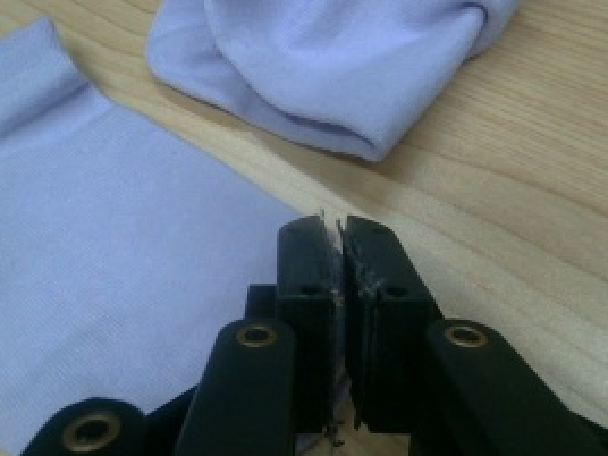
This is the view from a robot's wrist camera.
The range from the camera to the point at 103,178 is fourteen centimetres.
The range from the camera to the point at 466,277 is twelve centimetres.
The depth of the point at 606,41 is fourteen centimetres.
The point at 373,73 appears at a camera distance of twelve centimetres.
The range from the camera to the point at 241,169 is fourteen centimetres.
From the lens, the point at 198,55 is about fifteen centimetres away.
